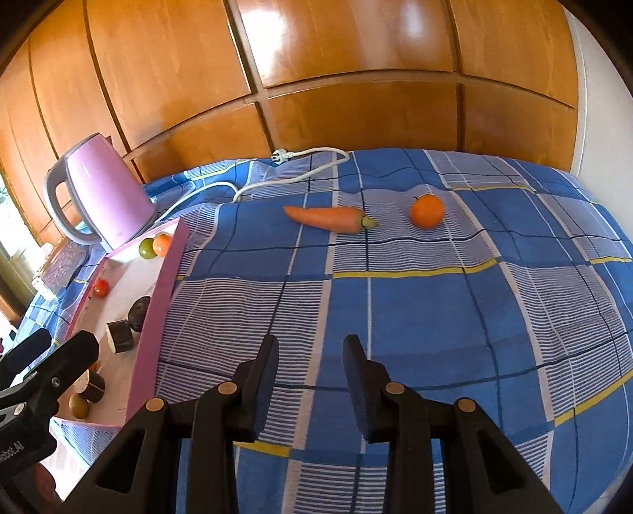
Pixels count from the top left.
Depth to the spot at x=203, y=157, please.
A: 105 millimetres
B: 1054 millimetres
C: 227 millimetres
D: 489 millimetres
D

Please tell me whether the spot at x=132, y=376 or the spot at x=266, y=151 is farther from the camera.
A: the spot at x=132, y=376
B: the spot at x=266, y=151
B

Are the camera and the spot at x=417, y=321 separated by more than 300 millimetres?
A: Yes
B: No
B

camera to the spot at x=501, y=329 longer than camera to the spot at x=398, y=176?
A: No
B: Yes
A

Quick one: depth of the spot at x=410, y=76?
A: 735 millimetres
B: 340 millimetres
B

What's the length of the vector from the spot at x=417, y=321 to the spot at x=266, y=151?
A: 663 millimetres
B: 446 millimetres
B

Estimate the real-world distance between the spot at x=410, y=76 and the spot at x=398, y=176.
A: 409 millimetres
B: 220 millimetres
B

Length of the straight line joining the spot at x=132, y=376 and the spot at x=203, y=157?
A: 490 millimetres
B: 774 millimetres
A

